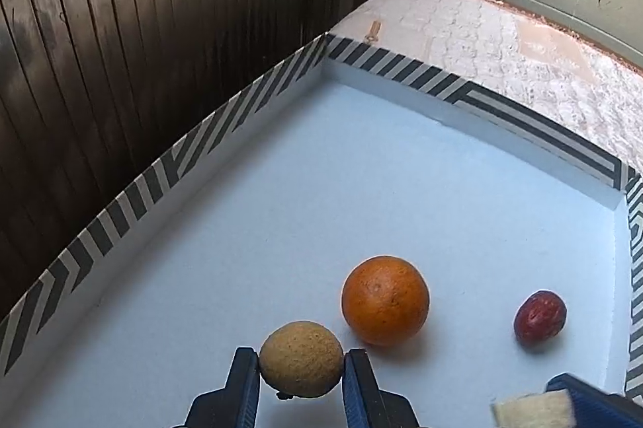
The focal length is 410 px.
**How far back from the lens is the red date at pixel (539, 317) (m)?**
about 0.146m

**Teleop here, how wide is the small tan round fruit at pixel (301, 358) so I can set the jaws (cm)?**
about 2.4cm

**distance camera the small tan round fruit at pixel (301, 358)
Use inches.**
about 4.3in

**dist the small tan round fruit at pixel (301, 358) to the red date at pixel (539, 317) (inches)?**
about 4.1in

